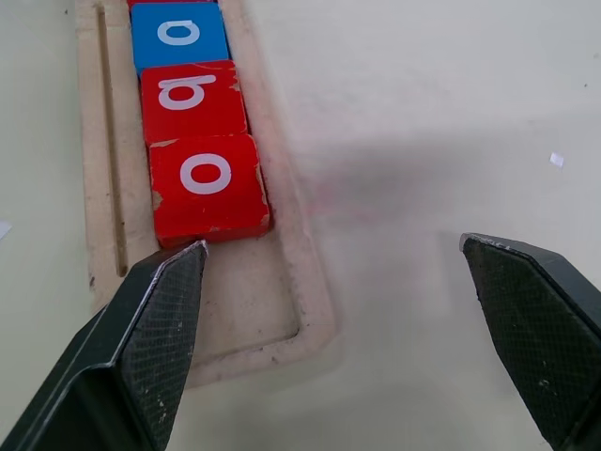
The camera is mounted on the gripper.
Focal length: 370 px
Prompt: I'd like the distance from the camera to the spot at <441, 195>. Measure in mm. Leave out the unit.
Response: 126

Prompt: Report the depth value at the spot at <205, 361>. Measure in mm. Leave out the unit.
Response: 94

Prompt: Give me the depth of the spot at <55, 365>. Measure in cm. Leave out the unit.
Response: 5.7

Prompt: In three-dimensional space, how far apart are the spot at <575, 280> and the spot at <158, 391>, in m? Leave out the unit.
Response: 0.078

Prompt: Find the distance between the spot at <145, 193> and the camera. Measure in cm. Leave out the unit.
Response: 10.8

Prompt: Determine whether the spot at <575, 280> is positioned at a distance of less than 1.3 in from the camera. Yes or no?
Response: no

